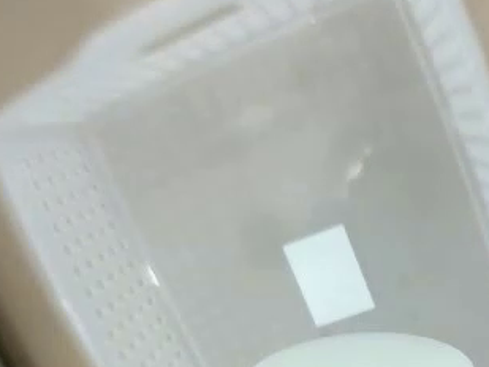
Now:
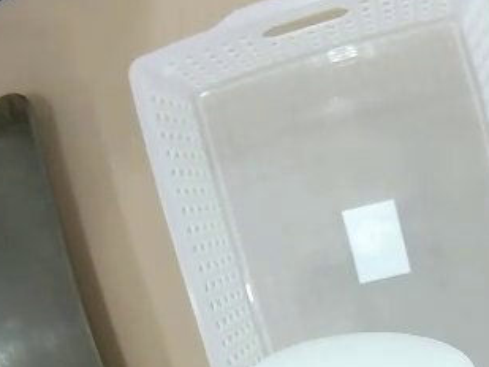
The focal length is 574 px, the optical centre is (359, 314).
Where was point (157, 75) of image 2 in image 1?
[25, 126]
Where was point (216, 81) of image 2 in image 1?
[105, 108]
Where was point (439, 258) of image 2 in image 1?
[406, 286]
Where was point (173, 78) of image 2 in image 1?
[47, 123]
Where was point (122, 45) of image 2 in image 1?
out of view
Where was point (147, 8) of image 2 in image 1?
[16, 28]
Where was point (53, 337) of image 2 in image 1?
out of view
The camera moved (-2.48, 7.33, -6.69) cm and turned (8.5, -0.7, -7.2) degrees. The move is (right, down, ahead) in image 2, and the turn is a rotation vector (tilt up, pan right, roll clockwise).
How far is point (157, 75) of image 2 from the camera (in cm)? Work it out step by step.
In image 1: (25, 126)
Lens distortion: too large to triangulate
Depth by eye ≈ 31.6 cm
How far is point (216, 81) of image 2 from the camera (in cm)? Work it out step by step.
In image 1: (105, 108)
Lens distortion: too large to triangulate
Depth by eye ≈ 36.2 cm
